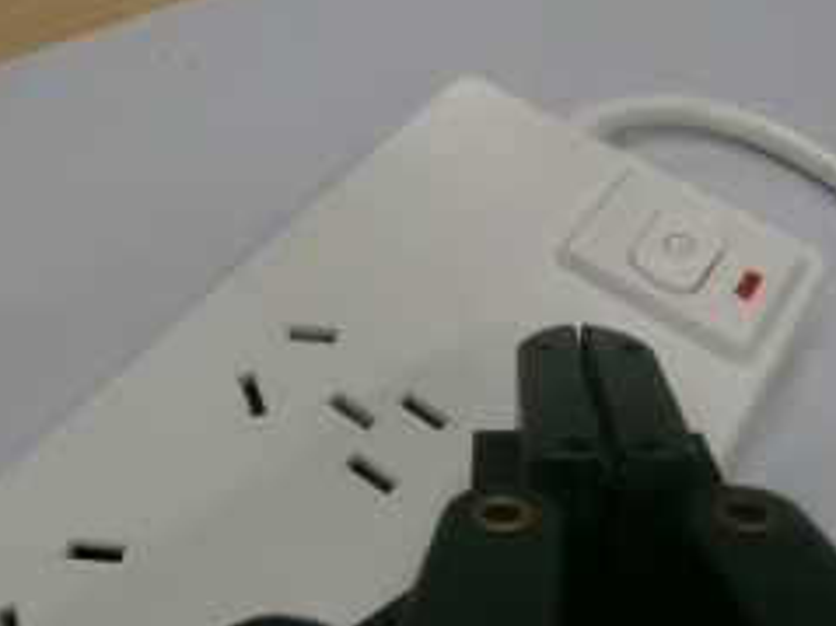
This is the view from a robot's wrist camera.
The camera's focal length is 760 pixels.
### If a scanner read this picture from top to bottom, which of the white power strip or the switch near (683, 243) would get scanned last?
the white power strip

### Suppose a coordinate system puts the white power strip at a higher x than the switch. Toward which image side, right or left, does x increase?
left

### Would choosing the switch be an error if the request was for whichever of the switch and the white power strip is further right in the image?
no

